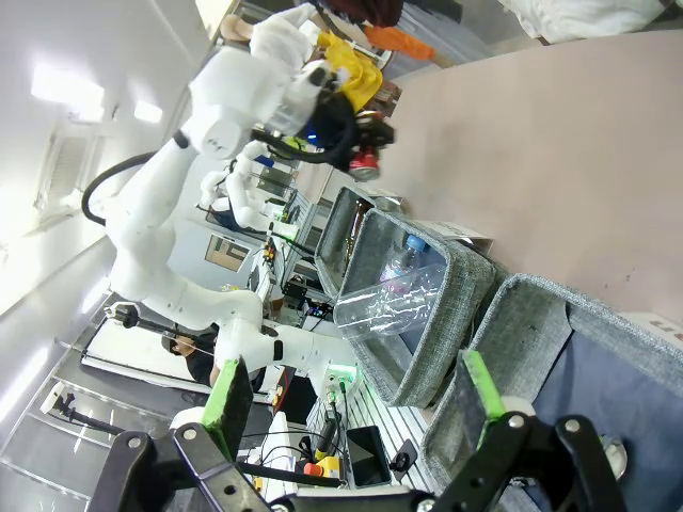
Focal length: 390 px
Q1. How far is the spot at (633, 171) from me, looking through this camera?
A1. 31.2 cm

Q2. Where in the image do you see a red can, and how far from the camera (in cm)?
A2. (366, 164), 60.9 cm

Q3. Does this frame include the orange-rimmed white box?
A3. no

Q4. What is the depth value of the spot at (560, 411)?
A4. 31.3 cm

